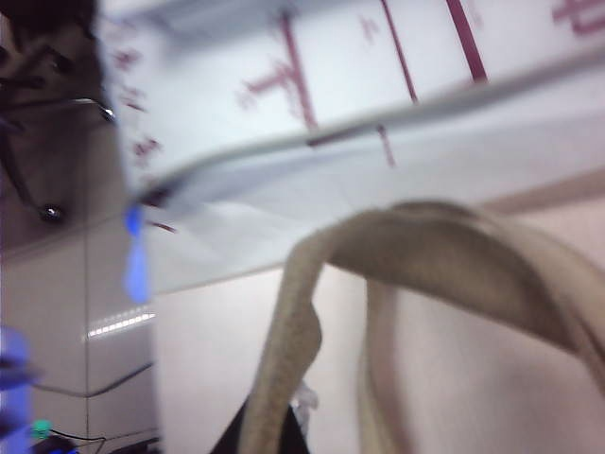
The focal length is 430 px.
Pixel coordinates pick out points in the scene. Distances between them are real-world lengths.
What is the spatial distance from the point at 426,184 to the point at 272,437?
16.6 centimetres

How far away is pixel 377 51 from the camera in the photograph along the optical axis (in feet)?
0.773

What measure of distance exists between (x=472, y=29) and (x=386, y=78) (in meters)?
0.047

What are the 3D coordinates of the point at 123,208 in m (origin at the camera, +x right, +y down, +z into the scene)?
(-0.567, -0.052, 1.325)

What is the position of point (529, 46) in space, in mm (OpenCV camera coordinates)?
(106, -85, 207)

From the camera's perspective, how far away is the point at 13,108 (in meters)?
1.394

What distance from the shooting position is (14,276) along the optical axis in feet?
4.543

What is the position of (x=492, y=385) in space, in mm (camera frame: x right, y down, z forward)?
(85, 74, 200)

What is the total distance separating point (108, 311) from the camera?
47.87 inches

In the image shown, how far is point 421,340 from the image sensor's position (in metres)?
0.216

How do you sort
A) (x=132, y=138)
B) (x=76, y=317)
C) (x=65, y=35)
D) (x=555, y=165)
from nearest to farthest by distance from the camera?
(x=555, y=165) → (x=132, y=138) → (x=76, y=317) → (x=65, y=35)

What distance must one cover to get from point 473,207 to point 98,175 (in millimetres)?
1420

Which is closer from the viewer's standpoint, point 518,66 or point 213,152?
point 518,66

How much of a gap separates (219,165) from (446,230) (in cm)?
13.8

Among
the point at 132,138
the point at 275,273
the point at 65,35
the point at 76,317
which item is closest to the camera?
the point at 275,273

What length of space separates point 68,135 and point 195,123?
1475mm

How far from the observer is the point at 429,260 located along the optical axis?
22.0 centimetres

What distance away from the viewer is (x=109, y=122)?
145.9cm

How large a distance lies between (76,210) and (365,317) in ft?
4.586

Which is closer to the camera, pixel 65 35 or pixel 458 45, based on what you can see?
pixel 458 45

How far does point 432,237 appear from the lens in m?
0.222

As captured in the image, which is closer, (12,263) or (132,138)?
(132,138)

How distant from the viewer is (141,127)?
0.976 feet
